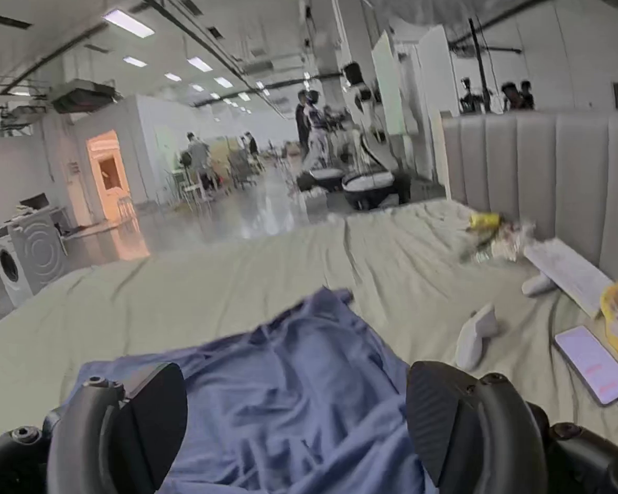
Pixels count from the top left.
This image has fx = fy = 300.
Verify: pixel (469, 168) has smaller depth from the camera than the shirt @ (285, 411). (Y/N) N
